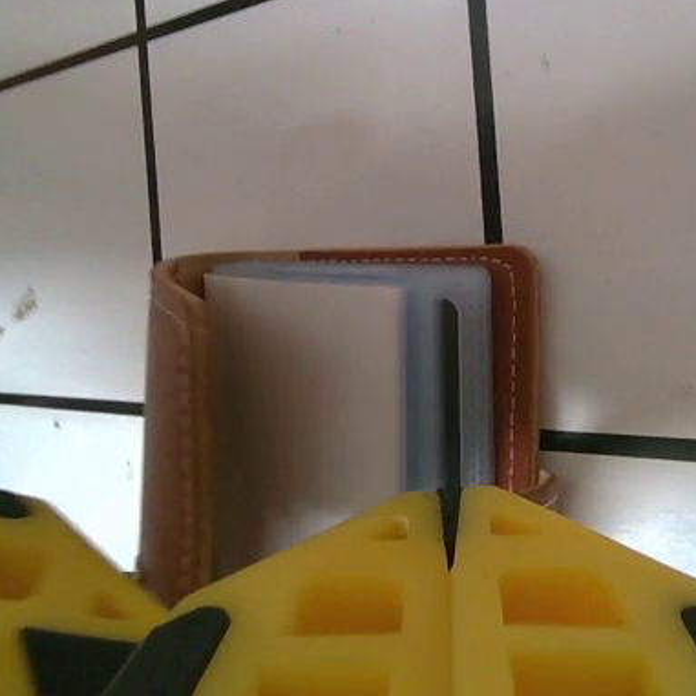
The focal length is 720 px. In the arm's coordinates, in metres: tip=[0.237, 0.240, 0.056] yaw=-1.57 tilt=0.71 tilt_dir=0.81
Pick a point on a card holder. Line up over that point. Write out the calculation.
Card holder: at (337, 368)
Spot straight below the gripper: (584, 450)
Offset right in the image ≈ -0.036 m
Offset up in the image ≈ 0.017 m
Image right, in the arm's axes = (cos(yaw), sin(yaw)) = (cos(-1.57), sin(-1.57)) = (0.001, -1.000)
Image up, in the arm's axes = (-sin(yaw), cos(yaw)) = (1.000, 0.001)
Move = offset right × image right + offset up × image up = -0.036 × (0.001, -1.000) + 0.017 × (1.000, 0.001) = (0.017, 0.036) m
Target = tip + move = (0.237, 0.240) + (0.017, 0.036) = (0.254, 0.276) m
Distance to move = √(0.017² + 0.036²) = 0.040 m
Already lined up (within 0.02 m)? 0.040 ≥ 0.02, so no
